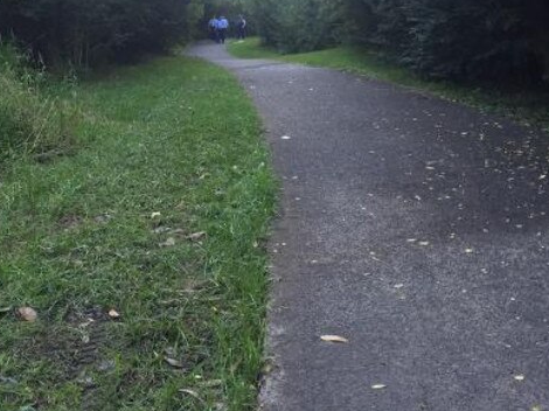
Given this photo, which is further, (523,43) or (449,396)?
(523,43)

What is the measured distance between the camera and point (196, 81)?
14.5 m

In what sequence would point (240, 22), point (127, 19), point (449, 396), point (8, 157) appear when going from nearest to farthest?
point (449, 396) → point (8, 157) → point (127, 19) → point (240, 22)

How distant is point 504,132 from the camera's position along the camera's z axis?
27.3 feet

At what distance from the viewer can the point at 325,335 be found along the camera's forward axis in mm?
3629

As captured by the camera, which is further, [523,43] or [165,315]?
[523,43]

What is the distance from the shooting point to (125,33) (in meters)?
17.5

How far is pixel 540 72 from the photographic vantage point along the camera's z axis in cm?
1077

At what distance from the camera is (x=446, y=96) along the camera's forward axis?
11.3 meters

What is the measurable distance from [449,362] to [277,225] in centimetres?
230

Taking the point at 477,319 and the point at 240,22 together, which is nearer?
the point at 477,319

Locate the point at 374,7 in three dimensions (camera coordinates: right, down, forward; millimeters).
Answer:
(2359, -4670, 16026)

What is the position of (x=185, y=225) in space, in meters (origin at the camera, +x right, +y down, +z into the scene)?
(-0.67, 0.15, 5.14)

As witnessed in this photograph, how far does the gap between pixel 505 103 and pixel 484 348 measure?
7643mm

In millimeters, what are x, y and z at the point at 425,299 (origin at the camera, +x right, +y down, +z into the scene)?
(893, 555, 3973)

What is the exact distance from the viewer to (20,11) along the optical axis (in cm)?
1344

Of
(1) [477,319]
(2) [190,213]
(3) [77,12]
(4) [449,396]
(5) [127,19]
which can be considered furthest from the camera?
(5) [127,19]

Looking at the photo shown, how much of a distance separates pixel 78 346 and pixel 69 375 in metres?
0.25

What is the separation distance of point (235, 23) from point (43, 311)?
1634 inches

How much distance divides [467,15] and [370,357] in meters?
8.67

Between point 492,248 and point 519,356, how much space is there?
1.46m

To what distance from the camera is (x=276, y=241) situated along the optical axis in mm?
5022

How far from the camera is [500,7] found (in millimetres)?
10163
